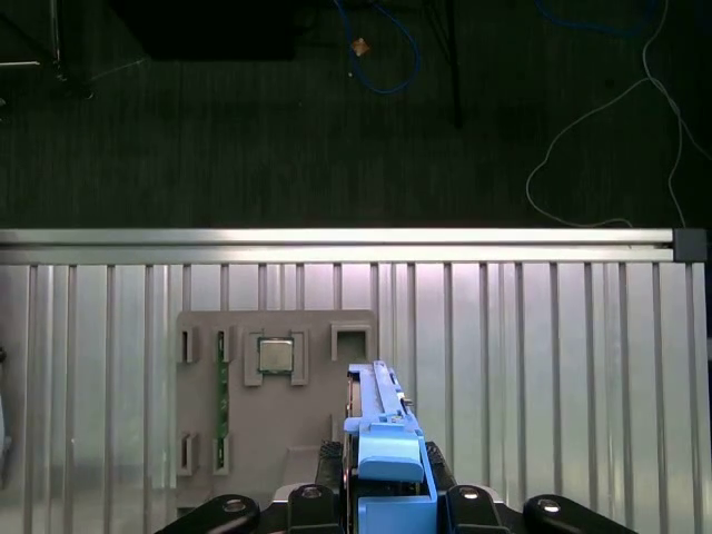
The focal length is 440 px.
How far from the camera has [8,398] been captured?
447mm

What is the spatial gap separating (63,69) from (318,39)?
695mm

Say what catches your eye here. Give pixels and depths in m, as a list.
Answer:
- disk [379, 428]: 0.128 m
- slatted table [535, 366]: 0.480 m
- chip [276, 355]: 0.444 m

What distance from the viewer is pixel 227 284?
465 millimetres

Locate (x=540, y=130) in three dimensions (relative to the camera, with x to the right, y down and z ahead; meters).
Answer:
(0.560, -0.430, 1.332)

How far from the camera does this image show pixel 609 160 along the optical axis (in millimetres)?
1345

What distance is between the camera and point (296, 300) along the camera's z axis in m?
0.47

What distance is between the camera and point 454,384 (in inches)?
18.67

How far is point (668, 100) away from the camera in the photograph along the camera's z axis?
4.485ft

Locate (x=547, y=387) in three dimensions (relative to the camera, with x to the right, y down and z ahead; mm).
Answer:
(210, 127, 480)

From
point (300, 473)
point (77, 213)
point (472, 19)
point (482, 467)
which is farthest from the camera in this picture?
point (472, 19)

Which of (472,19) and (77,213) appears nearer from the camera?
(77,213)

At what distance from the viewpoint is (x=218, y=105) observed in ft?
4.18

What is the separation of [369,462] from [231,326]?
360 millimetres

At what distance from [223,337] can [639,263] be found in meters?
0.46

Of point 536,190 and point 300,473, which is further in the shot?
point 536,190

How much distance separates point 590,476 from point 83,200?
1.36m

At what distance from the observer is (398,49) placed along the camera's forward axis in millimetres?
1311
